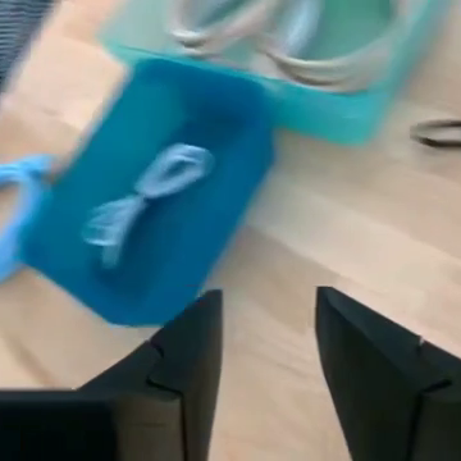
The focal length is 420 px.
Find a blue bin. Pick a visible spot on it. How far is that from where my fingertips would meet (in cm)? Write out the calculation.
Where the fingertips would meet: pixel (265, 303), depth ≈ 10.9 cm
Blue bin: pixel (195, 106), depth ≈ 36.6 cm
Ahead = object depth - fingertip depth = 36.6 - 10.9 = 25.7 cm
Right of the fingertips ≈ -3.7 cm
Down from the fingertips ≈ -12.9 cm
Total distance = √(ahead² + right² + down²) = √(25.7² + (-3.7)² + (-12.9)²) = 29.0 cm
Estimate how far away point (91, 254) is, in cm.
35.3
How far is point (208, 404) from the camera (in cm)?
8.0
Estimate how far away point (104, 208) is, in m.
0.351
